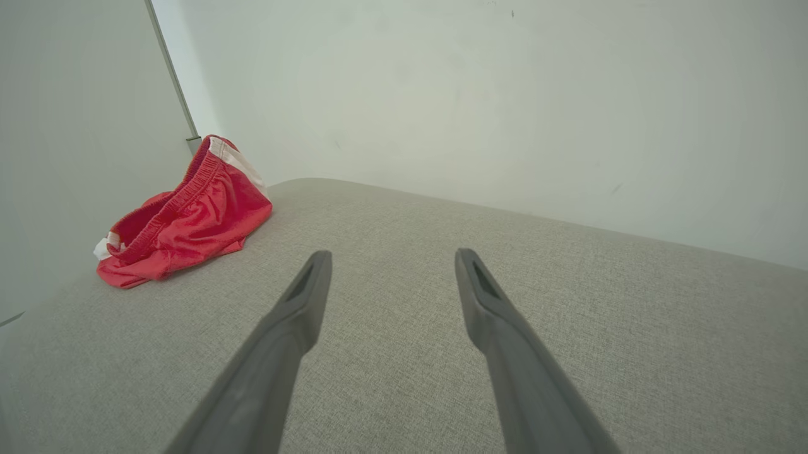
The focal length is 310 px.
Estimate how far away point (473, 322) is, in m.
0.089
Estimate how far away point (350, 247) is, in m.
0.344
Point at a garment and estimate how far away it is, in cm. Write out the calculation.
Pixel: (182, 220)
Edge pixels: (125, 288), (251, 166)
Span in the image = √((251 - 125)² + (288 - 166)²) = 175 px
Real span ≈ 20.1 cm
Distance from the camera = focal length · real span / span in the image = 310 · 20.1 / 175 = 35.6 cm
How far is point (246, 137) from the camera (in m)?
0.923
